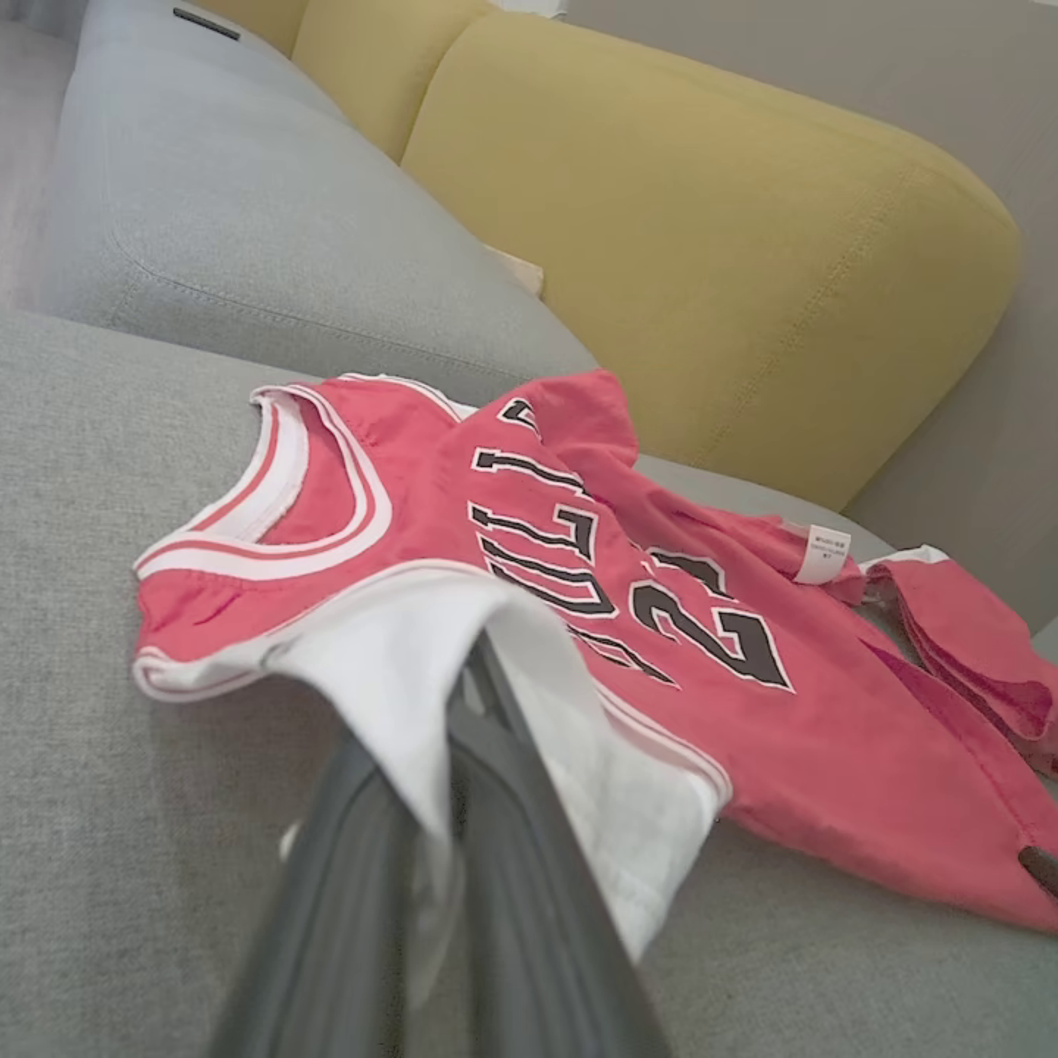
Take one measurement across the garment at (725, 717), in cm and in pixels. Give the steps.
Physical span ≈ 36.0 cm
Edge pixels: (251, 465), (1032, 880)
Span in pixels = √((1032 - 251)² + (880 - 465)²) = 884 px
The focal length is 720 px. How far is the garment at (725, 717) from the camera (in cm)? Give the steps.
Distance from the camera = focal length × physical span / span in pixels = 720 × 36.0 / 884 = 29.3 cm
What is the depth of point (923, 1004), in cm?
22.1
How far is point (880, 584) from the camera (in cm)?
42.5
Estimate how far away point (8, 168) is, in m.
1.479
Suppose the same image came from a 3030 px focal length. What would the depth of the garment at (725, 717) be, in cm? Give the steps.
Distance from the camera = focal length × physical span / span in pixels = 3030 × 36.0 / 884 = 123.4 cm
